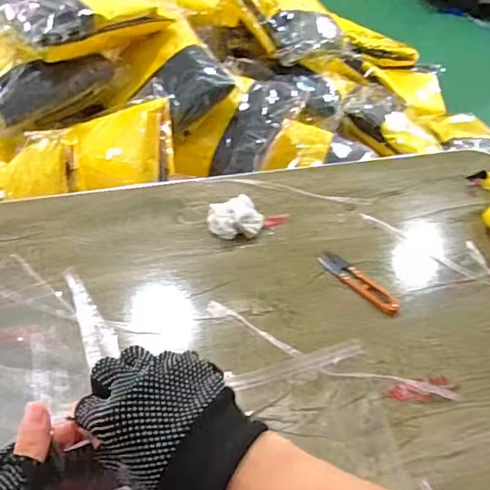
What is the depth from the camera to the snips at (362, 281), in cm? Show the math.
Opposite edges: (322, 254), (398, 312)
Actual size across the view ≈ 11.6 cm
Size in the image = √((398 - 322)² + (312 - 254)²) = 96 px
Focal length ≈ 520 px
Depth = focal length × actual size / size in the image = 520 × 11.6 / 96 = 62.8 cm
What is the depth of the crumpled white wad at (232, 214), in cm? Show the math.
Opposite edges: (206, 220), (265, 220)
Actual size across the view ≈ 7.8 cm
Size in the image = 265 - 206 = 59 px
Depth = focal length × actual size / size in the image = 520 × 7.8 / 59 = 68.7 cm
